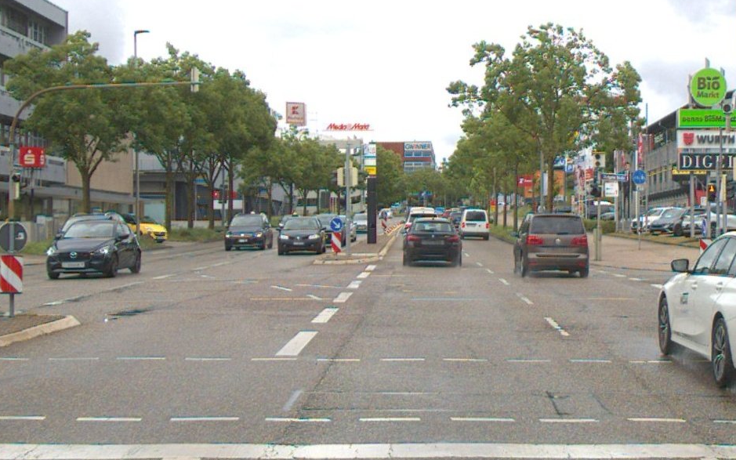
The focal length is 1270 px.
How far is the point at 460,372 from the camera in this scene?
1215 centimetres

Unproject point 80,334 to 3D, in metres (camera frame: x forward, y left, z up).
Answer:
(15.97, 3.54, -1.23)

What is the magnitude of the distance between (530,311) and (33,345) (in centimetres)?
806

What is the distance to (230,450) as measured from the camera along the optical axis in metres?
8.22

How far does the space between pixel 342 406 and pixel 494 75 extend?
159 feet

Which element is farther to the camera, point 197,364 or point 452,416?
point 197,364

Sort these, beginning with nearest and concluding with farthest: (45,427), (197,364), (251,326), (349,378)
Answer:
(45,427), (349,378), (197,364), (251,326)

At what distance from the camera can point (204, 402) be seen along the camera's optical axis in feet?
33.5

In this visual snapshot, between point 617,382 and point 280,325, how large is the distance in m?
6.57

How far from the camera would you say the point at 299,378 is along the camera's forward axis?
38.7 feet

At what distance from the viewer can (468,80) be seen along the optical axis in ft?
200

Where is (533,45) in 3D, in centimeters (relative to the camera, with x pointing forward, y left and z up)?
(5695, -748, 797)

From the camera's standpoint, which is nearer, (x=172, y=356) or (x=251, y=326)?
(x=172, y=356)

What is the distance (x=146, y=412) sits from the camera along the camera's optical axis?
965 centimetres

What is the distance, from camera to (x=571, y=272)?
31625 mm

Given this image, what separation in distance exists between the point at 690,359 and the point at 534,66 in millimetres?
45086

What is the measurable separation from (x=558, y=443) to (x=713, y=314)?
452 cm

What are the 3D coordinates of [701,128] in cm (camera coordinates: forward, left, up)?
(6066, -1626, 469)

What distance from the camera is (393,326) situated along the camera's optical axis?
1750 cm

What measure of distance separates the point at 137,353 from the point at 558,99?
152 feet

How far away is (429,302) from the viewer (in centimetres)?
2203

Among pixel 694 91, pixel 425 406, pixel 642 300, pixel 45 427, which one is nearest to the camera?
pixel 45 427

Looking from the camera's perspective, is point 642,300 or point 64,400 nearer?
point 64,400
